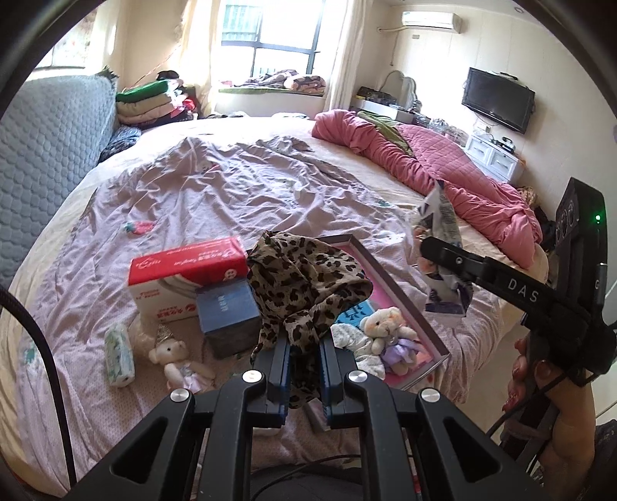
camera depth of the surface at (417, 163) - 0.88 meters
camera-nearest of the leopard-print chiffon scarf at (305, 281) and the red-and-white tissue box at (181, 278) - The leopard-print chiffon scarf
the surface at (466, 121) observed depth - 1.72 meters
the pale crumpled cloth at (353, 341)-to-surface at (353, 149) depth gap - 0.74 meters
the surface at (139, 350) depth (from camera) - 0.24 meters
depth separation the small white-and-green patterned tissue pack at (120, 357) to the lilac dress at (400, 352) - 0.07 meters
